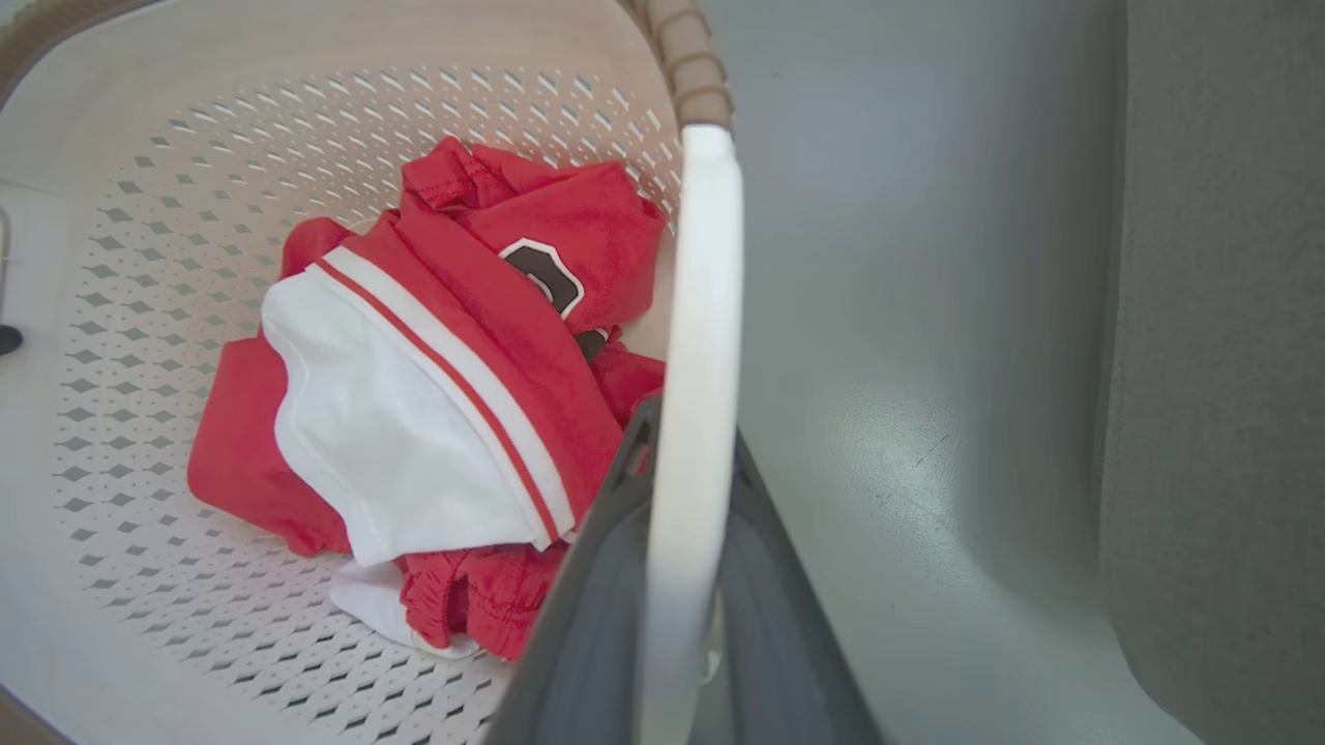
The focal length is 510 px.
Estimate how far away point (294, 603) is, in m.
0.19
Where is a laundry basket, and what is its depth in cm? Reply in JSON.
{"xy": [213, 120], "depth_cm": 18.7}
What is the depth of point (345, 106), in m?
0.18
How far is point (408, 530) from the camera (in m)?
0.18
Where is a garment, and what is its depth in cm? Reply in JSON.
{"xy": [448, 427], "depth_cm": 16.7}
